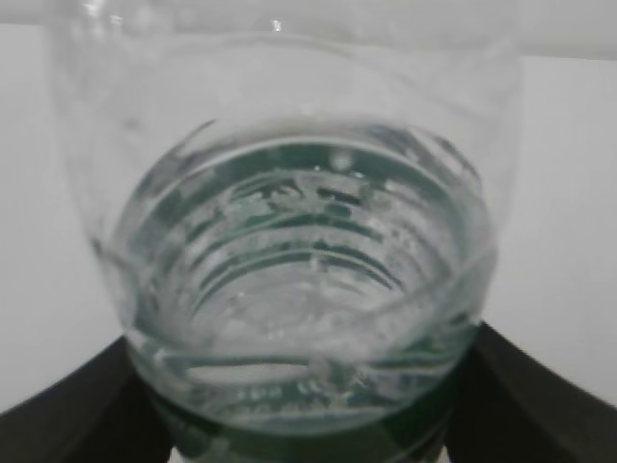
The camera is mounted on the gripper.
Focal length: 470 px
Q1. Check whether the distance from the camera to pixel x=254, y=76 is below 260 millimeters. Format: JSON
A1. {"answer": false}

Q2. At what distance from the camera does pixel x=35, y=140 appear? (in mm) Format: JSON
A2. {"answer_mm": 290}

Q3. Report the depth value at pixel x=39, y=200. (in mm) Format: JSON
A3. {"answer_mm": 243}

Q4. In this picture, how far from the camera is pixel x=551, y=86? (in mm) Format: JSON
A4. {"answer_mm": 304}

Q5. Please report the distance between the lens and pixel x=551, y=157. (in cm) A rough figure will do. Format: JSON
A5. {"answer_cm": 24}

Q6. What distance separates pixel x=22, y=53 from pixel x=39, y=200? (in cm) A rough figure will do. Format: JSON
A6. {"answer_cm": 23}

